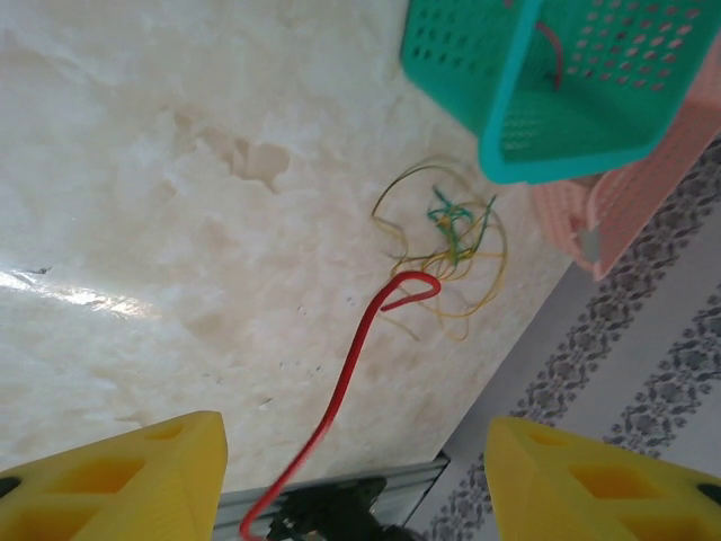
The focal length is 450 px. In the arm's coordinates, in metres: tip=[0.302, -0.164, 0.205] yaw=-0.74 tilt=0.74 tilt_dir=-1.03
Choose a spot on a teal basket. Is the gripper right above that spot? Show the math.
Teal basket: at (451, 45)
Where the gripper would land: (95, 164)
Gap right in the image ≈ 0.179 m
Gap up in the image ≈ 0.039 m
Image right, in the arm's axes = (cos(yaw), sin(yaw)) = (cos(-0.74), sin(-0.74)) = (0.738, -0.674)
Image up, in the arm's axes = (-sin(yaw), cos(yaw)) = (0.674, 0.738)
Move = gap right × image right + gap up × image up = 0.179 × (0.738, -0.674) + 0.039 × (0.674, 0.738) = (0.158, -0.092) m
Goal = tip + move = (0.302, -0.164) + (0.158, -0.092) = (0.460, -0.256) m
Length of the move = √(0.158² + (-0.092)²) = 0.183 m
Lined up (within 0.02 m)? 0.183 ≥ 0.02, so no
